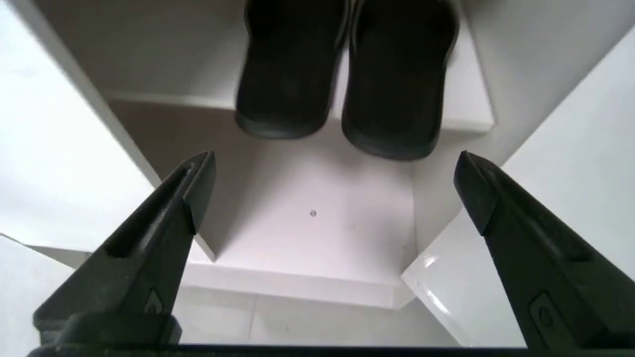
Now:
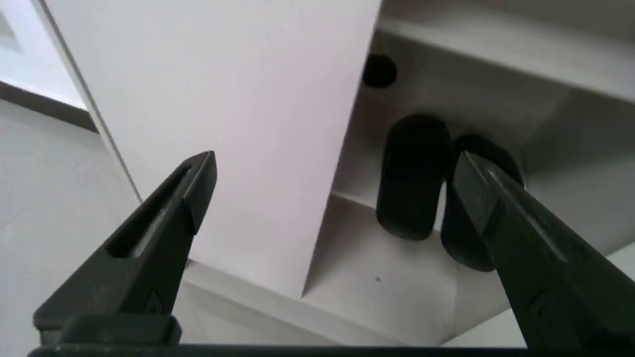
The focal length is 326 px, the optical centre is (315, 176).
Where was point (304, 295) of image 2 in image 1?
[217, 257]
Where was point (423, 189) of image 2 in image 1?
[303, 59]
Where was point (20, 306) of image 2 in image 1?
out of view
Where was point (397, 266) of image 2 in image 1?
[336, 191]
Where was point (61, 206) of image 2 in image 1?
out of view
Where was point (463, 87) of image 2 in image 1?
out of view
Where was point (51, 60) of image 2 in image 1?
out of view
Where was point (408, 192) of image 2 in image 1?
[280, 68]
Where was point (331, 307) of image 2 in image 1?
[257, 263]
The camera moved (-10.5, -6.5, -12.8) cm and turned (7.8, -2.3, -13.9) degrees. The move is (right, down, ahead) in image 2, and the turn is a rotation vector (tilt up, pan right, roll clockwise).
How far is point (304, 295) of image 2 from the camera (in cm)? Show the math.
Match in image 1: (217, 257)
Lens distortion: small
Corrected for the turn = (217, 257) rotated by (-7.8, 2.3, 13.9) degrees = (205, 279)
Parallax in x = 205 - 304 = -99 px
Pixels from centre = 205 - 315 = -110 px
Depth = (focal length * move right - pixels from centre * move ahead) / parallax = (326 * (-10.5) - (-110) * (-12.8)) / (-99) = (-3423 - 1408) / (-99) = -4831 / (-99) = 48.8 cm
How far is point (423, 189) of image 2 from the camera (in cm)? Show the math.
Match in image 1: (303, 59)
Lens distortion: small
Corrected for the turn = (303, 59) rotated by (-7.8, 2.3, 13.9) degrees = (338, 109)
Parallax in x = 338 - 423 = -85 px
Pixels from centre = 338 - 315 = 23 px
Depth = (focal length * move right - pixels from centre * move ahead) / parallax = (326 * (-10.5) - 23 * (-12.8)) / (-85) = (-3423 - (-294.4)) / (-85) = -3128.6 / (-85) = 36.8 cm
